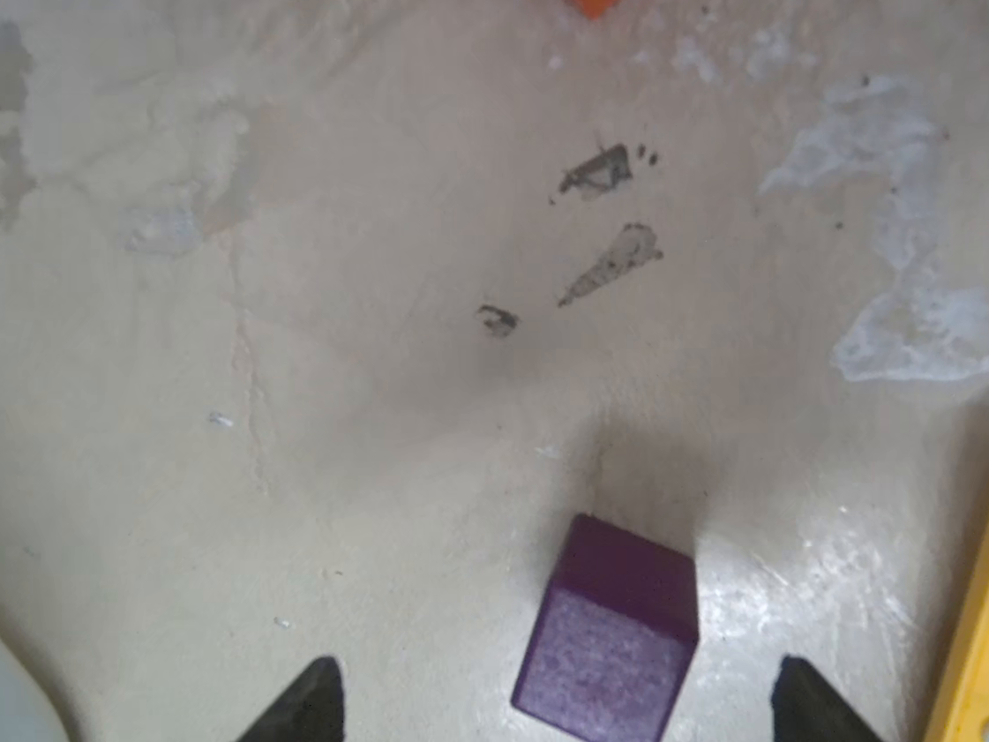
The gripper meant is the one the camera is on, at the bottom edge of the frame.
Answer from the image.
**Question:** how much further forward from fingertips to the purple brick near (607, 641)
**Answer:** 0.017 metres.

